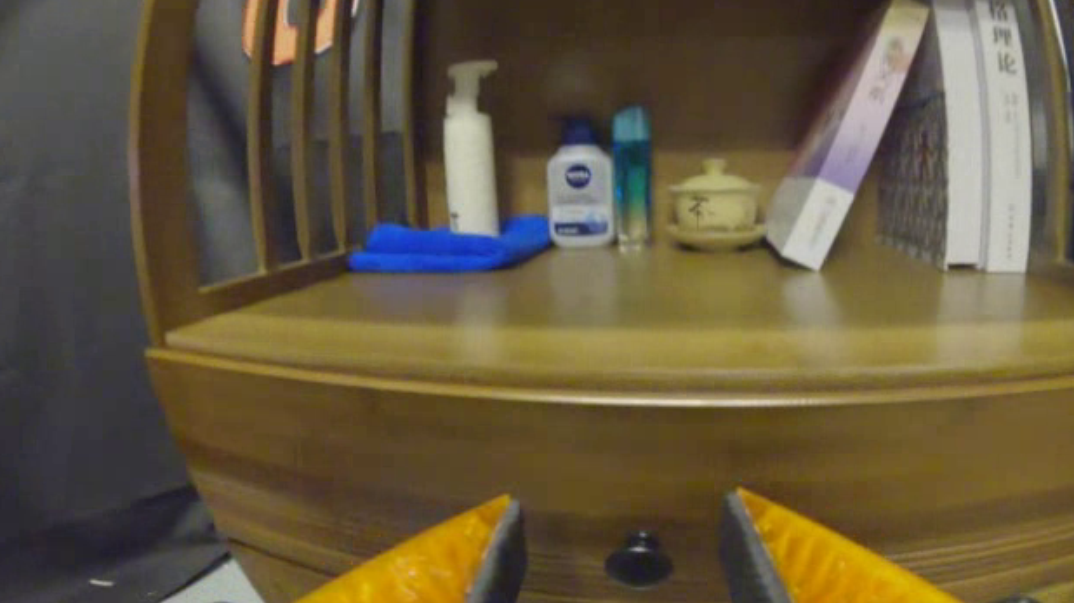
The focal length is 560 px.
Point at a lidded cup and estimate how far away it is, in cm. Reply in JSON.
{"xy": [715, 204], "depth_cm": 44.3}
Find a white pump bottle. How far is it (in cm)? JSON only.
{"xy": [468, 152], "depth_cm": 46.4}
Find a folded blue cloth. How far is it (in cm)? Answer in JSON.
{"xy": [449, 245], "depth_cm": 41.3}
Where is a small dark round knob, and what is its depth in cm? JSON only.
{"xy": [638, 560], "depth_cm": 18.5}
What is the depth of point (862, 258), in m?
0.400
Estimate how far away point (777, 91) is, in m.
0.485
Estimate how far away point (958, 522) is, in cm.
17.8
